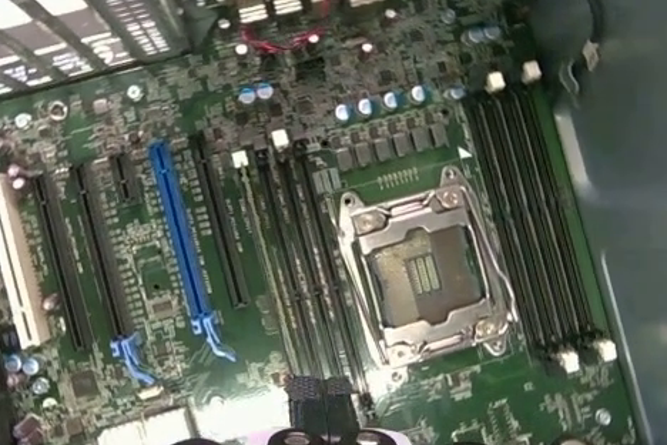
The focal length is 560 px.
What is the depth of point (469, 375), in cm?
29.5
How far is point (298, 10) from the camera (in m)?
0.285
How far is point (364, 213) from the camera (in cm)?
29.1
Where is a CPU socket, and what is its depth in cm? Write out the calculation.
Location: (431, 285)
Edges: (408, 196), (446, 352)
Apparent size = √((446 − 408)² + (352 − 196)²) = 161 px
True size ≈ 8.4 cm
Distance from the camera = focal length × true size / apparent size = 560 × 8.4 / 161 = 29.2 cm
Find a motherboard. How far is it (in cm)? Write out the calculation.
Location: (218, 223)
Edges: (2, 358), (574, 202)
Apparent size = √((574 − 2)² + (358 − 202)²) = 593 px
True size ≈ 30.8 cm
Distance from the camera = focal length × true size / apparent size = 560 × 30.8 / 593 = 29.1 cm
